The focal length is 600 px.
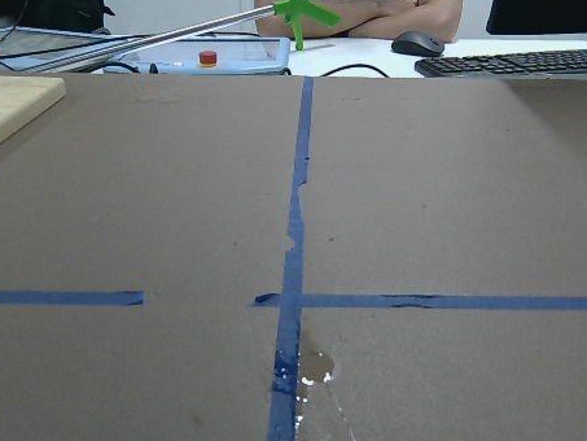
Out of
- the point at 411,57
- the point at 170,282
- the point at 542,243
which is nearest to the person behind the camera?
the point at 170,282

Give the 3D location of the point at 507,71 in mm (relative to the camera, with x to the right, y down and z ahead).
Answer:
(357, -247, 976)

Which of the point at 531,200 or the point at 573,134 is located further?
the point at 573,134

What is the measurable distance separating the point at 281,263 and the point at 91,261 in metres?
0.102

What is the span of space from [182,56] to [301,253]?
0.753 meters

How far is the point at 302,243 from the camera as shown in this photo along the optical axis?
342 millimetres

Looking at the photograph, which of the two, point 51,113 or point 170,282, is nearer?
point 170,282

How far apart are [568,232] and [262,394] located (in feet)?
0.710

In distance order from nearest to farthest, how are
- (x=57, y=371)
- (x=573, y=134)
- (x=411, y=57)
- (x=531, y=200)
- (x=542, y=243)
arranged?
(x=57, y=371) → (x=542, y=243) → (x=531, y=200) → (x=573, y=134) → (x=411, y=57)

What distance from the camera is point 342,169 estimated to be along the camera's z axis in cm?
43.1

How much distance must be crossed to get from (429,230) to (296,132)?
181mm

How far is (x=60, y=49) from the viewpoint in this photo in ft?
3.390

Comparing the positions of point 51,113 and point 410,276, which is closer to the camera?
point 410,276

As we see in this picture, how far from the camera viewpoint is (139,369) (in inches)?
10.01

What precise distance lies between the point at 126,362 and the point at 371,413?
4.10 inches

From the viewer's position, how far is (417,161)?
445 millimetres

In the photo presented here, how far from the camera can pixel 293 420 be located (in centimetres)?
22.9

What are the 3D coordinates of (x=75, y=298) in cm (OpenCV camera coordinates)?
(-10.5, 3.8, 29.7)

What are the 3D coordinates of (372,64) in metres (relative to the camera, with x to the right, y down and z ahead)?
(0.146, -0.288, 1.089)

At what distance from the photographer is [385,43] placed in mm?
1241

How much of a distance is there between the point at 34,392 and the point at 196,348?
65 mm

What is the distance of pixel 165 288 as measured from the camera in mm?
304

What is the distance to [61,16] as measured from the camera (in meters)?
1.470
